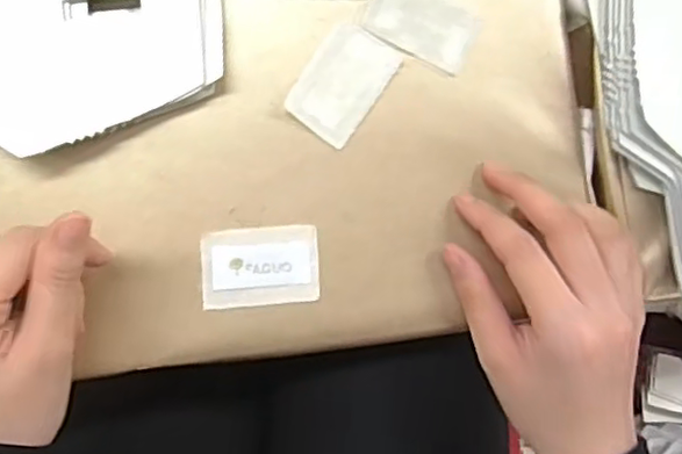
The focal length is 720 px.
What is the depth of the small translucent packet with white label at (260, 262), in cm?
34.5
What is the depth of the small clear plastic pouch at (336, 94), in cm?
34.9
